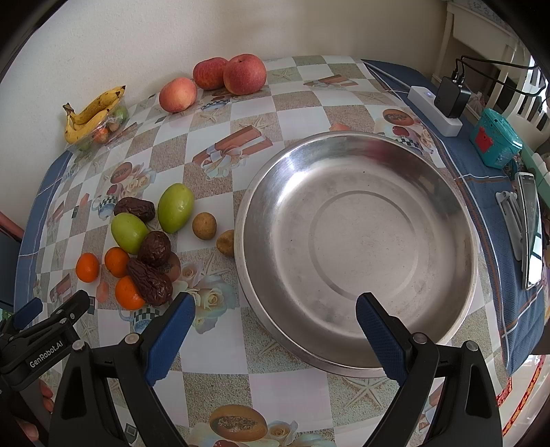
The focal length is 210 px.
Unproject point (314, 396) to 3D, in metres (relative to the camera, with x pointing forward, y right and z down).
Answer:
(0.136, 0.033, 0.134)

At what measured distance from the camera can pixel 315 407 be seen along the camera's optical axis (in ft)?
0.43

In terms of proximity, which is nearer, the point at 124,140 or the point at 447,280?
the point at 447,280

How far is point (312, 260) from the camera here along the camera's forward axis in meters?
0.18

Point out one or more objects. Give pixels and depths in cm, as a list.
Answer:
- pan (358, 339): 15.0 cm

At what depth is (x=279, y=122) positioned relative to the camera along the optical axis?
24.8cm

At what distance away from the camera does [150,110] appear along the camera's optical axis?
34.5cm

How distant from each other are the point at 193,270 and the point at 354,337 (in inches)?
6.29

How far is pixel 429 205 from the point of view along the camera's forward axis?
0.18 m

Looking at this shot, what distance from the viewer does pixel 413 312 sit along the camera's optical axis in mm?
152

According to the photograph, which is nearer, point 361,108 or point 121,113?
point 361,108

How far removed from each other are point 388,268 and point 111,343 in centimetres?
30.9

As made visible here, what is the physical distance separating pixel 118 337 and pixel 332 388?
0.23 metres

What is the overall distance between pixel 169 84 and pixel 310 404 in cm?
47.8

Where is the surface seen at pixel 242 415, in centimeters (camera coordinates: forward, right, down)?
(13.1, -2.7, 15.4)

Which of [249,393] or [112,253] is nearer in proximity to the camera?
[249,393]

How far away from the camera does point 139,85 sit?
340 millimetres

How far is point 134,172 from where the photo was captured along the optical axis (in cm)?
26.1
